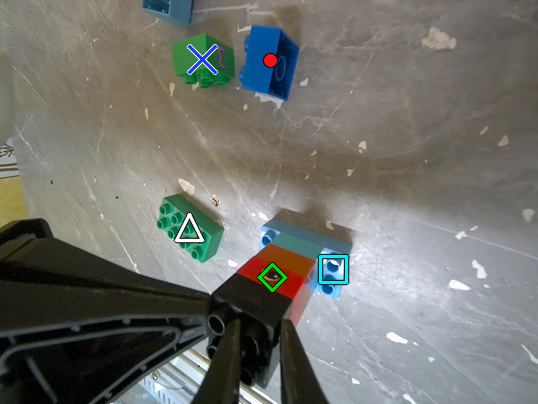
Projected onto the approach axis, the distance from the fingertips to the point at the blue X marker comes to 10.4cm.
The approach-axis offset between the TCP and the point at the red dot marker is 8.2cm.
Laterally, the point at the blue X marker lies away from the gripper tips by 3.5cm to the left.
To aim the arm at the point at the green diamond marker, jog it 0.7cm to the right and 1.1cm up.
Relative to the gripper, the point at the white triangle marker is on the left.
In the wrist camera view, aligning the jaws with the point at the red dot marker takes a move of 0.7cm to the right and 9.7cm up.
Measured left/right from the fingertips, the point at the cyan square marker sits 4.9cm to the right.
